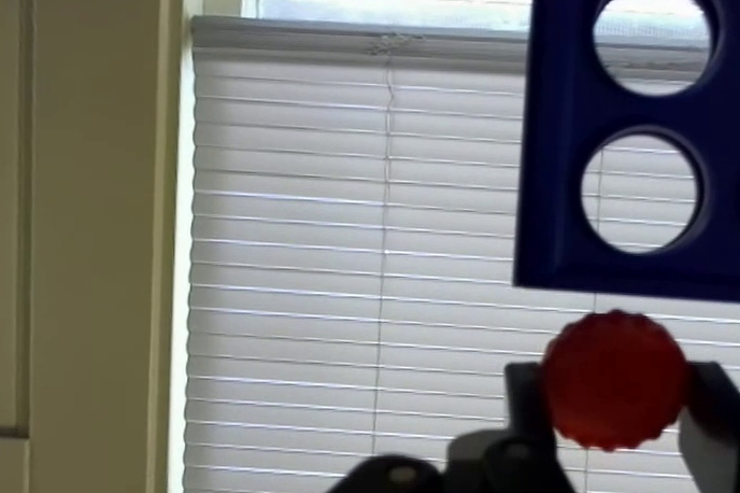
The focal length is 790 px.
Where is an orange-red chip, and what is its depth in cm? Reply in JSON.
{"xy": [615, 369], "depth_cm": 15.4}
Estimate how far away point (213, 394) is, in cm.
76.4
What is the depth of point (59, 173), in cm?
72.6
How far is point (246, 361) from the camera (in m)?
0.760
